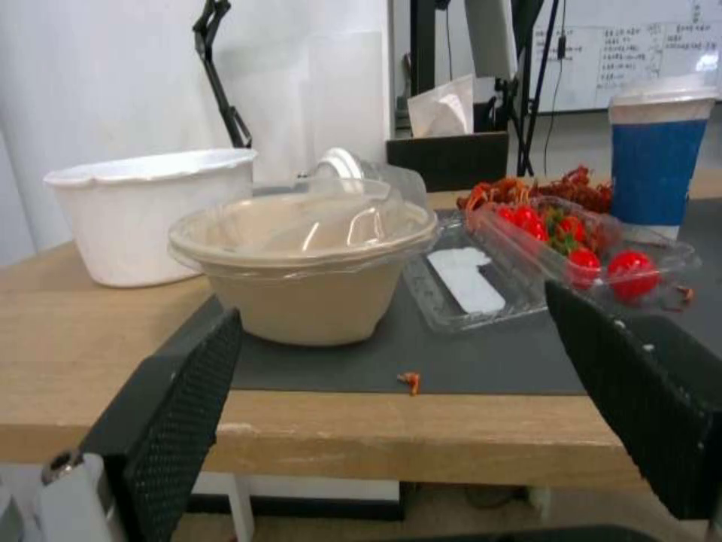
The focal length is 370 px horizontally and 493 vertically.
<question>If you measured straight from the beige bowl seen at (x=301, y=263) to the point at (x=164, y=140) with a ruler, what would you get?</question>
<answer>Straight line: 79.2 cm.</answer>
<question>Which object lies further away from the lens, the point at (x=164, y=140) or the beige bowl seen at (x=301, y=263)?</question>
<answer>The point at (x=164, y=140) is more distant.</answer>
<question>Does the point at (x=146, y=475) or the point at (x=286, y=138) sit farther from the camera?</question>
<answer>The point at (x=286, y=138) is further away.</answer>
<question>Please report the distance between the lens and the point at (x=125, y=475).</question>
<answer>Somewhere near 6.5 cm.</answer>
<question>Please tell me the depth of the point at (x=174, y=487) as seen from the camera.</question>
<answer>The point at (x=174, y=487) sits about 7.9 cm away.</answer>
